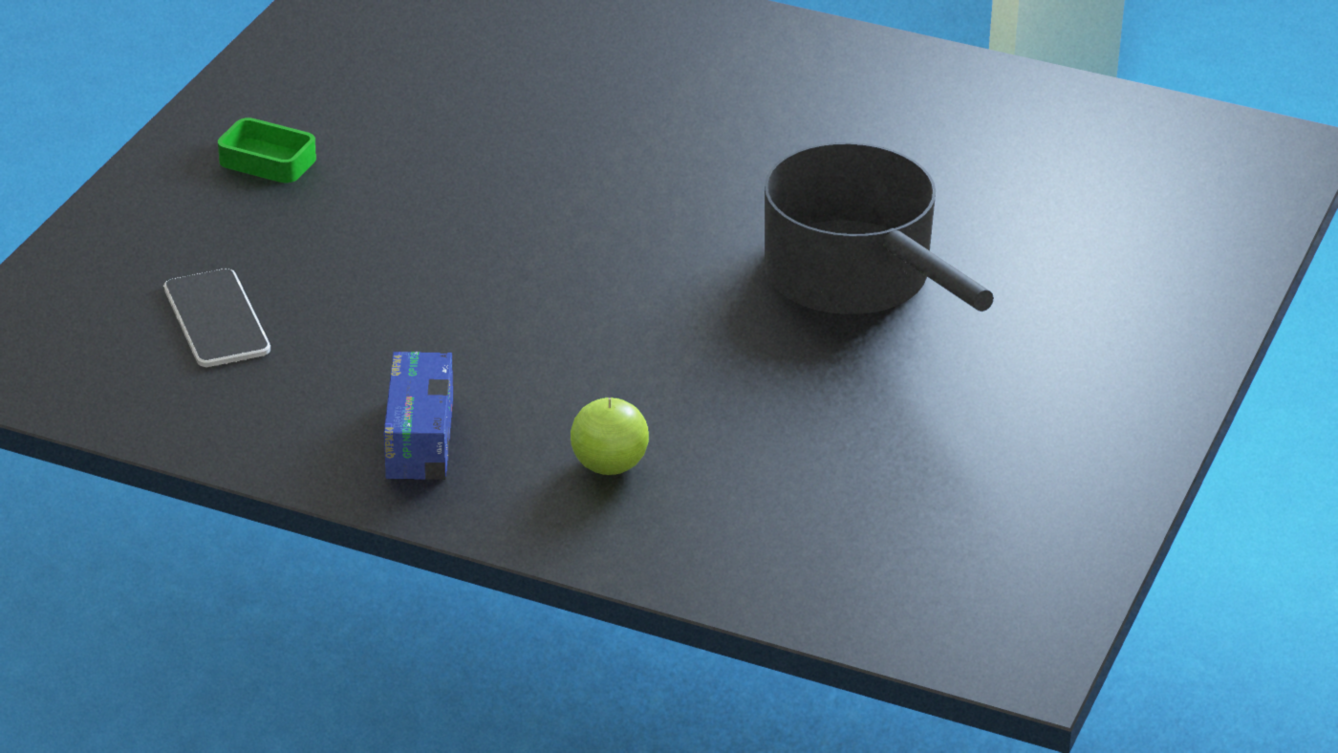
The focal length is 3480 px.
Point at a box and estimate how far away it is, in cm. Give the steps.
Position in the image: (419, 416)
Edges: (386, 414), (450, 416)
Span in the image = √((450 - 386)² + (416 - 414)²) = 64 px
Actual span ≈ 5.9 cm
Distance = focal length × actual span / span in the image = 3480 × 5.9 / 64 = 320.8 cm
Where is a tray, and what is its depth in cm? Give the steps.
Position in the image: (267, 150)
Edges: (219, 138), (313, 162)
Span in the image = √((313 - 219)² + (162 - 138)²) = 97 px
Actual span ≈ 10.5 cm
Distance = focal length × actual span / span in the image = 3480 × 10.5 / 97 = 376.7 cm
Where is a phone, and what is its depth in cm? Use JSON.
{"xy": [216, 317], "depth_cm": 341.1}
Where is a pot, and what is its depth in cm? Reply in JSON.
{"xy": [854, 230], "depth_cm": 355.6}
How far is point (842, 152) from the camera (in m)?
3.525
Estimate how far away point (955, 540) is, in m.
3.157
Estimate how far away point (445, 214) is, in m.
3.578
